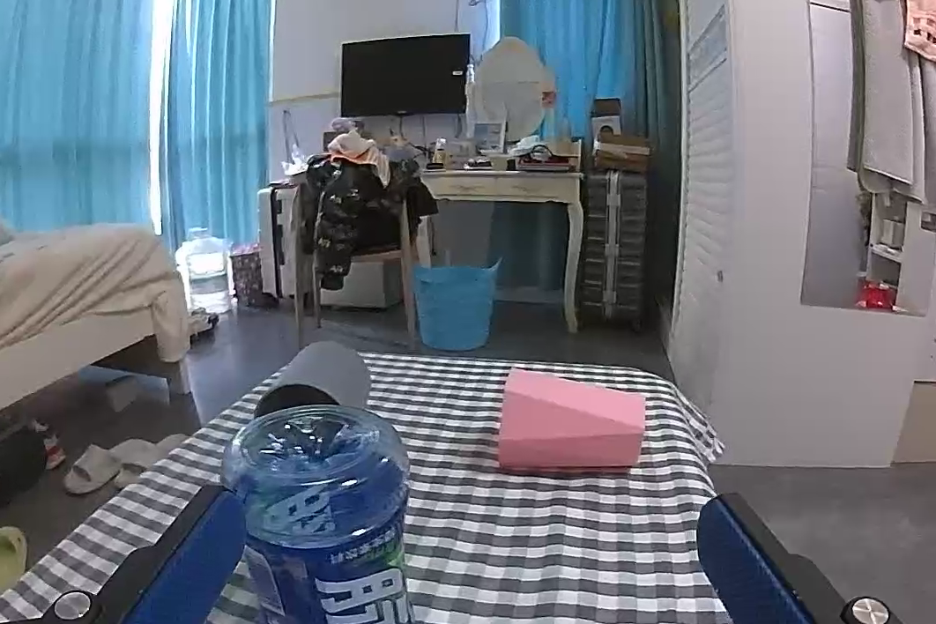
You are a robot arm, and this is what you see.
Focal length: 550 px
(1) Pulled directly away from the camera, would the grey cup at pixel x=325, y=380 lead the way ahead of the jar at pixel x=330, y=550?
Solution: yes
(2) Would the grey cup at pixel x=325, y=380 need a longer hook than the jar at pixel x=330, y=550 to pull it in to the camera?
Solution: yes
